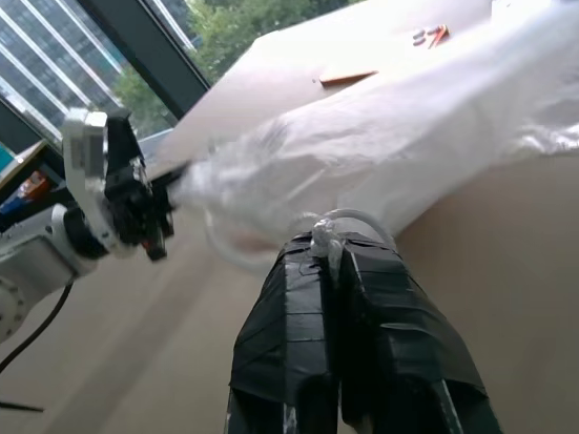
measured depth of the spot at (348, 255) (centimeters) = 8
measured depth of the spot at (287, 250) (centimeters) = 8
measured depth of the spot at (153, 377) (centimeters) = 32
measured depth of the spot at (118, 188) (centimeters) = 29
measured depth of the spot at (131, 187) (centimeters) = 29
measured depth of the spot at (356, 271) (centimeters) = 7
